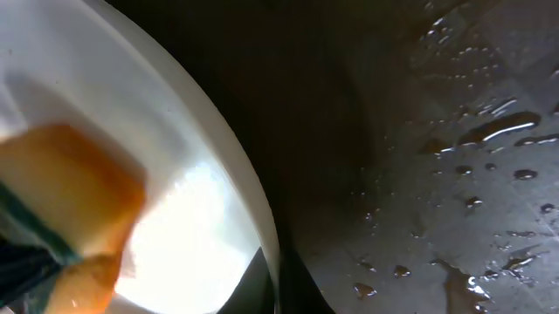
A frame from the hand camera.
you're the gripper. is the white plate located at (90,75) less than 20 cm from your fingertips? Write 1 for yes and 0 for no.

1

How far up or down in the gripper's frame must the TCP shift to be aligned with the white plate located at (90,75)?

5.7 cm up

